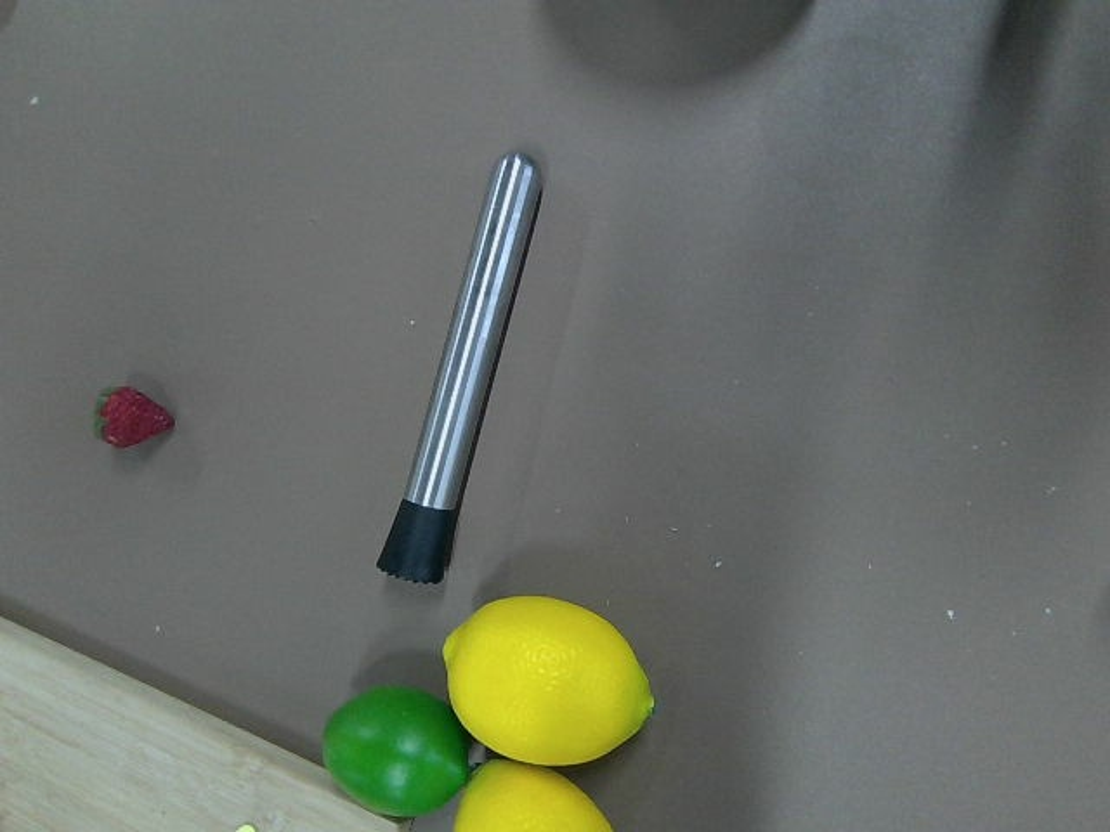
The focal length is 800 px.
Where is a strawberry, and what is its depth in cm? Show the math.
Location: (129, 416)
Edge pixels: (134, 389), (134, 444)
Apparent size = 444 − 389 = 55 px
Actual size ≈ 2.9 cm
Distance = focal length × actual size / apparent size = 800 × 2.9 / 55 = 42.2 cm
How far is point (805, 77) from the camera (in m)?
0.364
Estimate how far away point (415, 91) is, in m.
0.411
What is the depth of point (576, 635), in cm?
33.0
